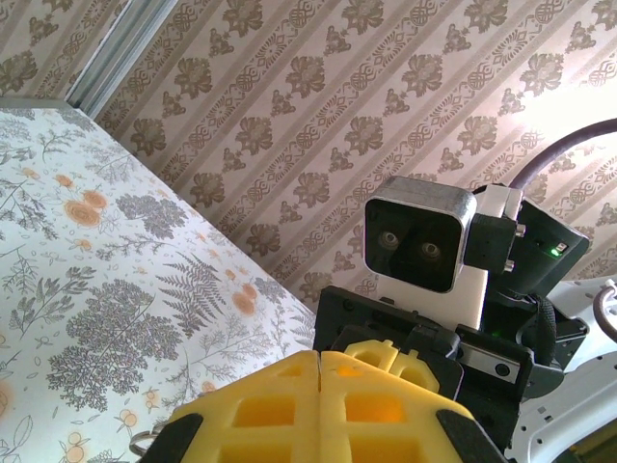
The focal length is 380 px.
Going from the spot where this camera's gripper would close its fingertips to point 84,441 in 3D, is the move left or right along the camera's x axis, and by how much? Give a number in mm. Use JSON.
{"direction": "left", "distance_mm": 165}

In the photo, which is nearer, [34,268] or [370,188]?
[34,268]

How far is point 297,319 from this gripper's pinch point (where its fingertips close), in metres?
0.555

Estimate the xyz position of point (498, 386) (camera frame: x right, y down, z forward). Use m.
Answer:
(0.085, 0.070, 0.169)

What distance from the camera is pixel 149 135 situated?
68.2 centimetres

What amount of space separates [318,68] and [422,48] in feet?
0.570

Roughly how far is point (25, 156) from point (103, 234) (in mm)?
129

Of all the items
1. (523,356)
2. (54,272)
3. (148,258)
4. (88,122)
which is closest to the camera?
(523,356)

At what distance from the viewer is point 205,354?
41.7cm

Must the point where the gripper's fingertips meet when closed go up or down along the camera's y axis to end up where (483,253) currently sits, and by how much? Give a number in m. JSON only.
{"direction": "up", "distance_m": 0.026}

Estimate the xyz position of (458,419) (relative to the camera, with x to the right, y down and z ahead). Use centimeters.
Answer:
(2.4, 3.0, 6.1)

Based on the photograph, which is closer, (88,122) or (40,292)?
(40,292)

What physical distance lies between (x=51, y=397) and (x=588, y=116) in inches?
32.12

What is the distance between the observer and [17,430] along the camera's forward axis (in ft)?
0.798

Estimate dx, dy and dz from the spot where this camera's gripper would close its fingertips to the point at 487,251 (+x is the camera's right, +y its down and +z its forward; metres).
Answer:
(0.070, -0.026, 0.060)

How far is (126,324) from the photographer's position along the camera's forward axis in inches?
14.48

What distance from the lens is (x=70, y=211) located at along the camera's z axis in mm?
423

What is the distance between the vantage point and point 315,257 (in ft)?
2.404

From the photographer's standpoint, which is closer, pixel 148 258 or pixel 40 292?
pixel 40 292

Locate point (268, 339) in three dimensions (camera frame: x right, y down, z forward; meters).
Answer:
(-0.061, 0.151, 0.529)

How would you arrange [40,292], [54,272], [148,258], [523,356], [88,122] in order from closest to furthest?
1. [523,356]
2. [40,292]
3. [54,272]
4. [148,258]
5. [88,122]

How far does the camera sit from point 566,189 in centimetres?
67.1

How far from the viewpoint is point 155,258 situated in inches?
18.70

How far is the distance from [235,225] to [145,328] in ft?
1.185

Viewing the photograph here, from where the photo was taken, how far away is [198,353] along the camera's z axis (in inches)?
16.12

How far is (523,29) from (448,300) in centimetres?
61.6

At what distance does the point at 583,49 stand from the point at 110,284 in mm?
768
